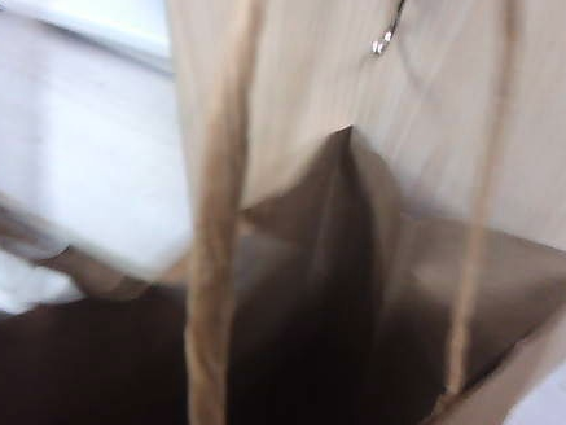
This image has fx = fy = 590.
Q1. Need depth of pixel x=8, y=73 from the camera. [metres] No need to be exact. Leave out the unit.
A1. 0.50

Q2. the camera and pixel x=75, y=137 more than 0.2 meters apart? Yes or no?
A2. Yes.

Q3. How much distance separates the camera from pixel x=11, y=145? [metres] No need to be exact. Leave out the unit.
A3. 0.46

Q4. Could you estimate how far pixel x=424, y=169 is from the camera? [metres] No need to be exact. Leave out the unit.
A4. 0.22

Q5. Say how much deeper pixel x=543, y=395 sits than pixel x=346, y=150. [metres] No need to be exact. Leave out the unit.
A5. 0.13

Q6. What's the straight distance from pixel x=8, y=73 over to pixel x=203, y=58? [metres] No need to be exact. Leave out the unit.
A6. 0.34

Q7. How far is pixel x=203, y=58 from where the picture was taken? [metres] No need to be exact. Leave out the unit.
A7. 0.23

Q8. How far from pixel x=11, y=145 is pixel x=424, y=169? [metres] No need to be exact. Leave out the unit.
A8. 0.35

